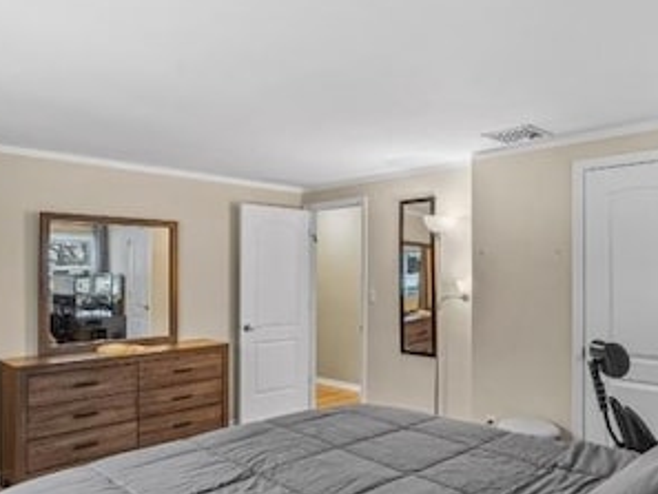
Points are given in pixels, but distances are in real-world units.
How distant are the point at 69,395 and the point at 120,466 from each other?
7.54ft

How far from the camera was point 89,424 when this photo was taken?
14.0 ft

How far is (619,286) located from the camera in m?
3.56

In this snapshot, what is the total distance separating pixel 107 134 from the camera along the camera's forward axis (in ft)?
13.0

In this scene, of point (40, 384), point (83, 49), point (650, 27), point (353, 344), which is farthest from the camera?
point (353, 344)

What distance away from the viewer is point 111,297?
4.84m

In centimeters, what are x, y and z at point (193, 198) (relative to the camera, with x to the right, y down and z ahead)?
(-113, -41, 534)

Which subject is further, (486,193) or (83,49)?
(486,193)

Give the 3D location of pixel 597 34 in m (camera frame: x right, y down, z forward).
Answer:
(1.04, -0.82, 2.22)

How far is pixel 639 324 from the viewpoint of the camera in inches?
136

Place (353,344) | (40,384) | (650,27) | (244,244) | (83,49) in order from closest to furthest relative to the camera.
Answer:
(650,27)
(83,49)
(40,384)
(244,244)
(353,344)

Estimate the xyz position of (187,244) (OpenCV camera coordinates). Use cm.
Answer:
(-118, -1, 530)

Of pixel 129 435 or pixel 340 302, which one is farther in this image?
pixel 340 302

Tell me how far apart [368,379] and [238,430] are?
308 centimetres

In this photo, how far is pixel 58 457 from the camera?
163 inches

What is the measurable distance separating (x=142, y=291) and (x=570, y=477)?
3.89 m

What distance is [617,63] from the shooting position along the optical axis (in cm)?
252

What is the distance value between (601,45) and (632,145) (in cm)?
147

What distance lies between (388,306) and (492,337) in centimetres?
130

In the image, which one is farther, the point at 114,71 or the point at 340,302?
the point at 340,302

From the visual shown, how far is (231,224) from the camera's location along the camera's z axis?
18.3 feet

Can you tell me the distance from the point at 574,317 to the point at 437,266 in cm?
143

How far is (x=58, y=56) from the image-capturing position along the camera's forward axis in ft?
8.61
